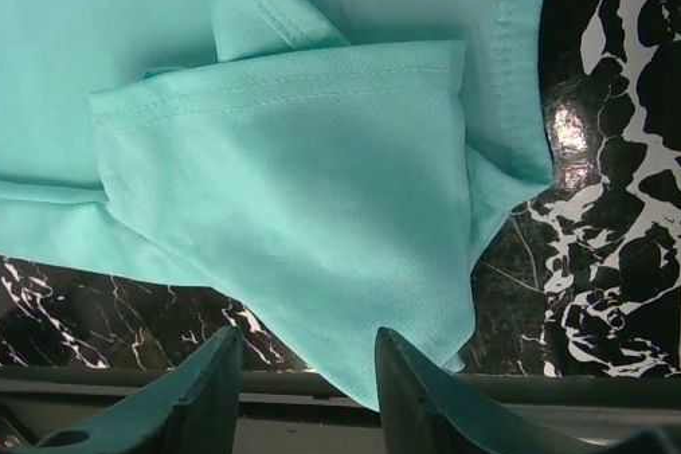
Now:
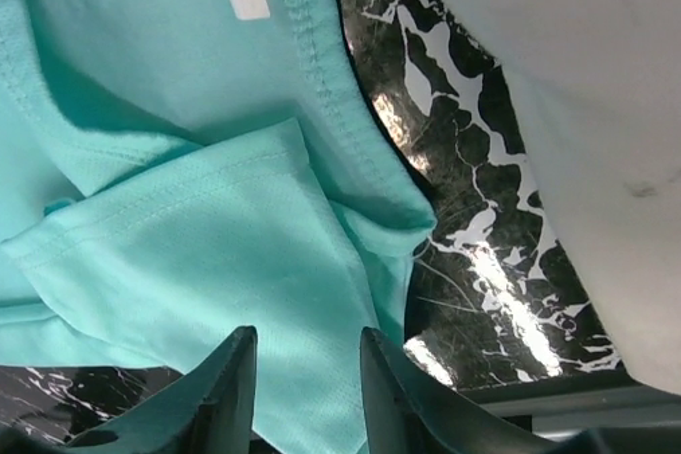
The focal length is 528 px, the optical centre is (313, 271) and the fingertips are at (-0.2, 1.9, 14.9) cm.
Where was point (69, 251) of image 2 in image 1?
[162, 121]
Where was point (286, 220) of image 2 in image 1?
[416, 141]
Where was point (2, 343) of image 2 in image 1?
[3, 223]
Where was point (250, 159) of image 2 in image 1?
[408, 68]
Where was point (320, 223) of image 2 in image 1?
[450, 151]
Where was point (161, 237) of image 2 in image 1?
[283, 125]
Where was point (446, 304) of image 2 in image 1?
[511, 276]
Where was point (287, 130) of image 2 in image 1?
[458, 49]
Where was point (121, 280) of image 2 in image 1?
[203, 167]
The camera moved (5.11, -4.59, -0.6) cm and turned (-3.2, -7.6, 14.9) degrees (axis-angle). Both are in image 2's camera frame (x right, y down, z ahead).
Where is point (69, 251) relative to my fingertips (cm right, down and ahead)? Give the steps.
Match in image 1: (162, 121)
Lens distortion: small
Corrected for the turn = (162, 121) rotated by (3.2, 7.6, -14.9) degrees = (197, 129)
Parallax in x = 197 - 69 = 128 px
Pixels from centre = 197 - 313 = -116 px
Depth = (focal length * move right - pixels from centre * move ahead) / parallax = (528 * 5.11 - (-116) * (-0.6)) / 128 = (2698.08 - 69.6) / 128 = 2628.48 / 128 = 20.5 cm
Right of the camera = (x - centre x) * depth / focal length = (69 - 313) * 20.5 / 528 = -9.5 cm
Down from the camera = (y - centre y) * depth / focal length = (251 - 271) * 20.5 / 528 = -0.8 cm
From the fingertips = (right, down, depth) - fingertips = (-9.5, -0.8, 20.5) - (-0.2, 1.9, 14.9) = (-9.3, -2.7, 5.6) cm
Between the fingers? no
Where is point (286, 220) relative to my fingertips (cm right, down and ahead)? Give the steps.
Match in image 1: (416, 141)
Lens distortion: small
Corrected for the turn = (416, 141) rotated by (3.2, 7.6, -14.9) degrees = (449, 72)
Parallax in x = 449 - 286 = 163 px
Pixels from centre = 449 - 313 = 136 px
Depth = (focal length * move right - pixels from centre * move ahead) / parallax = (528 * 5.11 - 136 * (-0.6)) / 163 = (2698.08 - (-81.6)) / 163 = 2779.68 / 163 = 17.1 cm
Right of the camera = (x - centre x) * depth / focal length = (286 - 313) * 17.1 / 528 = -0.9 cm
Down from the camera = (y - centre y) * depth / focal length = (220 - 271) * 17.1 / 528 = -1.7 cm
From the fingertips = (right, down, depth) - fingertips = (-0.9, -1.7, 17.1) - (-0.2, 1.9, 14.9) = (-0.7, -3.6, 2.2) cm
Between the fingers? no
